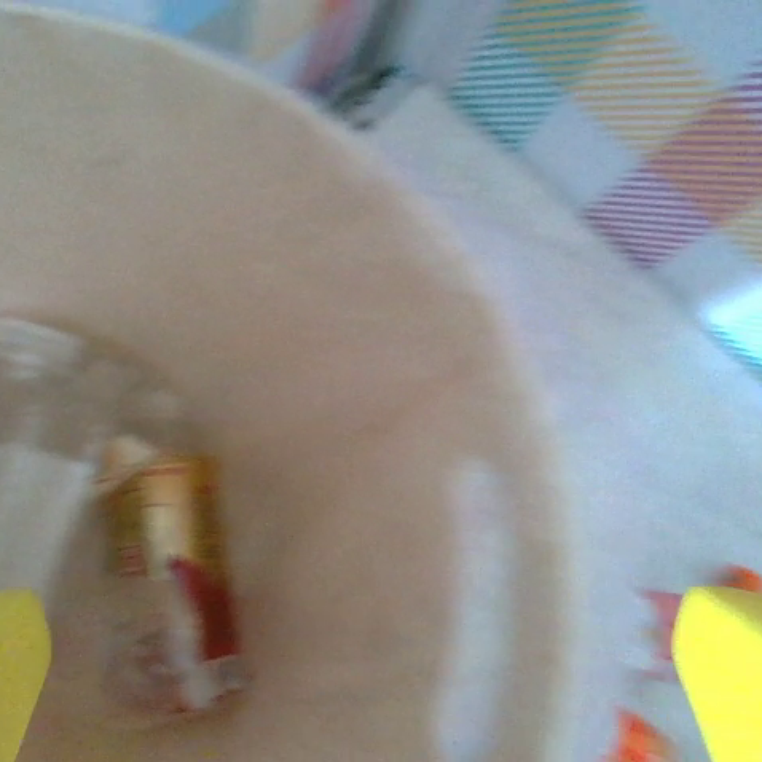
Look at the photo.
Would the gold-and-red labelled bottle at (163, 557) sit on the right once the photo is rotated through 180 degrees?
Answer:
yes
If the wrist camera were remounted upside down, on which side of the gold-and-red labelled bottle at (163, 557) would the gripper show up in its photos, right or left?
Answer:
left
